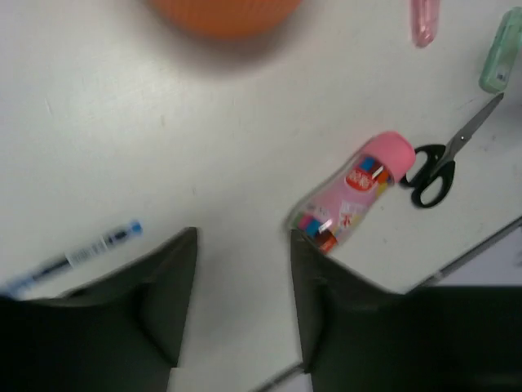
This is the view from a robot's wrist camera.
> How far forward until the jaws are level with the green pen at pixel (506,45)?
Around 0.249 m to go.
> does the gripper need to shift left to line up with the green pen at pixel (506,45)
no
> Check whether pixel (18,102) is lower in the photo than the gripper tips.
No.
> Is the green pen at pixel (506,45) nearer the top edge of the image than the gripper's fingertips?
Yes.
